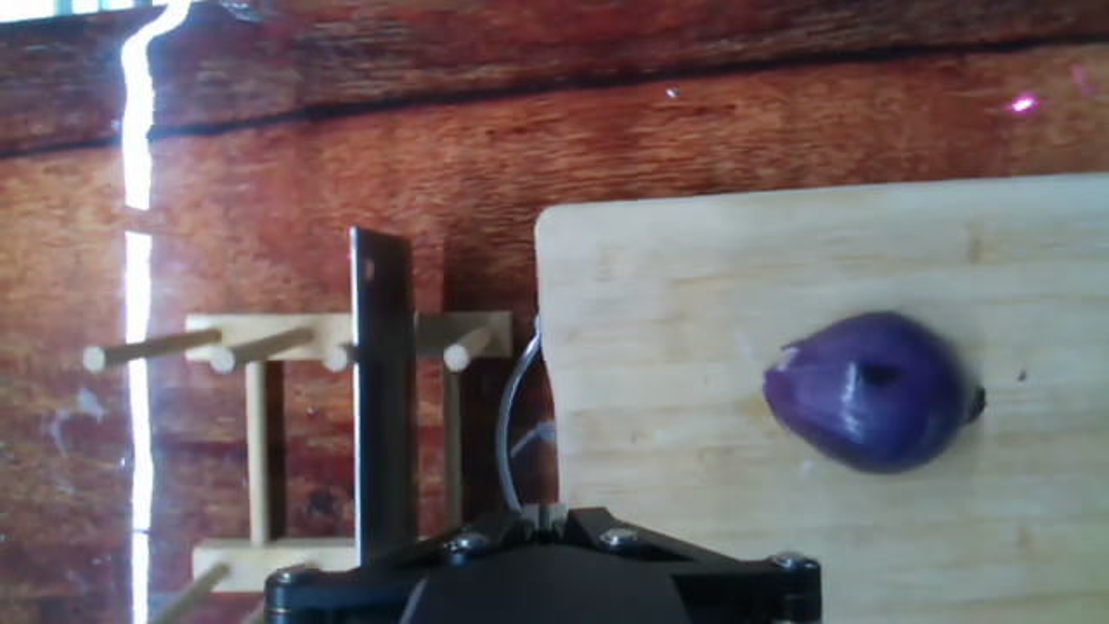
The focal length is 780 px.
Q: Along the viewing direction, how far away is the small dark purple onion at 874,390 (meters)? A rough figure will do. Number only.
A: 0.34
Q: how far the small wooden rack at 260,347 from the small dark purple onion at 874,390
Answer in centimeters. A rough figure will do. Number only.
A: 26
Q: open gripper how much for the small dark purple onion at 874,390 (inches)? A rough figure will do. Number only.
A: 3
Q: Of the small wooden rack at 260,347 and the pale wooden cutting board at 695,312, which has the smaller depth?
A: small wooden rack
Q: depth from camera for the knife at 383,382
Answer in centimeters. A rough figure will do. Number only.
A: 32
